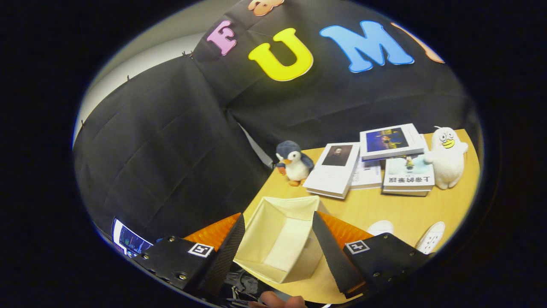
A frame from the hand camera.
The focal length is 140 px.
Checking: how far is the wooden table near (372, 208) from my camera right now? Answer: The depth of the wooden table near (372, 208) is 35.4 cm.
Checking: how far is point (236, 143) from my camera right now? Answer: The depth of point (236, 143) is 111.5 cm.
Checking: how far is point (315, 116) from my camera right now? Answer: The depth of point (315, 116) is 75.5 cm.
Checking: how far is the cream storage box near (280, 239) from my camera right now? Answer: The depth of the cream storage box near (280, 239) is 42.3 cm.
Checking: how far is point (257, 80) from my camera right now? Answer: The depth of point (257, 80) is 73.8 cm.
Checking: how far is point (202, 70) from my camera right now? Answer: The depth of point (202, 70) is 84.0 cm.
